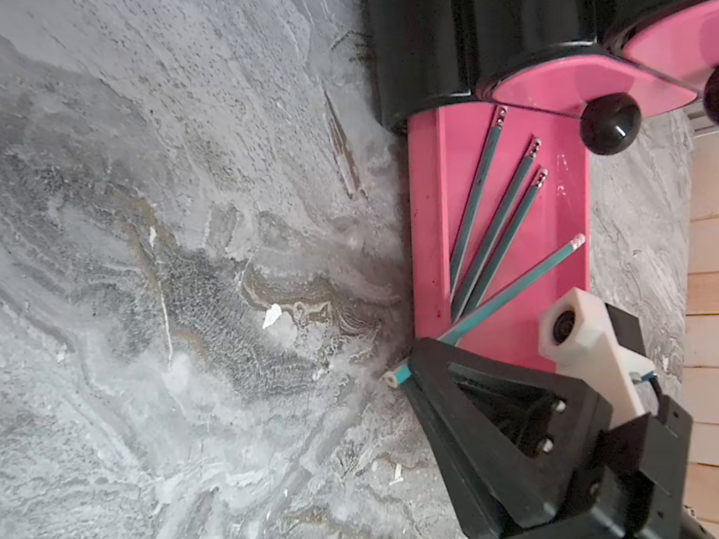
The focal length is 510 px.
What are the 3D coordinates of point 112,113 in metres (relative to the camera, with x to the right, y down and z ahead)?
(-0.092, -0.054, 0.199)

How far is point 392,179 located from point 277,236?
0.087 metres

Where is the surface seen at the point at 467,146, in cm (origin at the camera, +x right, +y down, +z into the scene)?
(6.6, -6.9, 31.9)

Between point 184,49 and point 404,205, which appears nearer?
point 184,49

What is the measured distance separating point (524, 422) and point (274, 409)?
0.113 meters

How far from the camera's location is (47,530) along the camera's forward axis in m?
0.170

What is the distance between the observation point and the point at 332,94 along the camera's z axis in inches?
10.72

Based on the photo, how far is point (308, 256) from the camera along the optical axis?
25.4 cm

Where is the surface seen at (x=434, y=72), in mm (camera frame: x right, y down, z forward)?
(36, -87, 253)

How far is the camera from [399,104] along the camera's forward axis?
0.269m

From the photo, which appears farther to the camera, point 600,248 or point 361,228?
point 600,248

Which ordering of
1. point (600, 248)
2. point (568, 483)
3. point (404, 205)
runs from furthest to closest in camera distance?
point (600, 248), point (404, 205), point (568, 483)

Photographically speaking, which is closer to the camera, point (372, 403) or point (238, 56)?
point (238, 56)

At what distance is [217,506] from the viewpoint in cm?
21.0

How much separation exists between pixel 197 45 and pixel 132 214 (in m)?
0.074

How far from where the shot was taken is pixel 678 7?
182mm

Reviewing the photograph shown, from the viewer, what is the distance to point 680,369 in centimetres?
63.1

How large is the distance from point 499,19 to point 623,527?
19.4 cm

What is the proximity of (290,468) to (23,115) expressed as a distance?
169 millimetres

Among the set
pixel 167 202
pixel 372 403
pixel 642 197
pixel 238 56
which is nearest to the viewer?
pixel 167 202

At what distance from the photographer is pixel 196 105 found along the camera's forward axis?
0.222m

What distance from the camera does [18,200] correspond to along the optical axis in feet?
0.576

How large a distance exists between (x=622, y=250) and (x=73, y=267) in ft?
1.643
